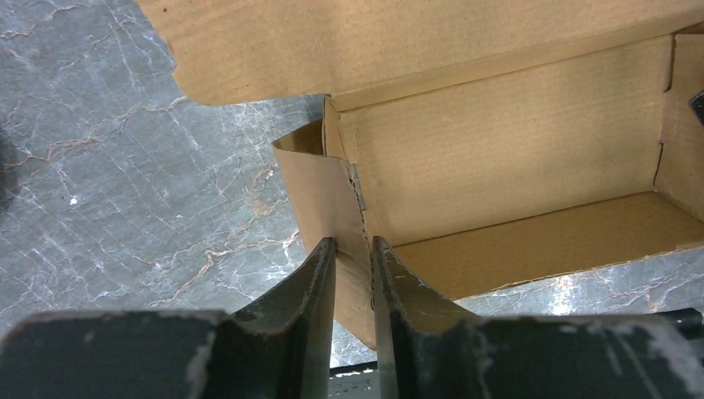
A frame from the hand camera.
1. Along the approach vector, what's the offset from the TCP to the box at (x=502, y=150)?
Estimated 0.068 m.
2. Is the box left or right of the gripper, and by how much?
0.084 m right, approximately.
